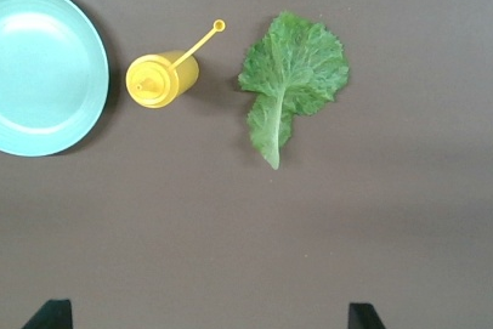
(1) If your gaze crosses the photo side to side and lands on the green lettuce leaf later than the yellow squeeze bottle @ [160, 77], which edge is it heading toward, right or left?
Solution: Right.
(2) Tapping the yellow squeeze bottle @ [160, 77] on its right side as the camera sees it: will that move the yellow squeeze bottle @ [160, 77] away from the green lettuce leaf?
Solution: Yes.
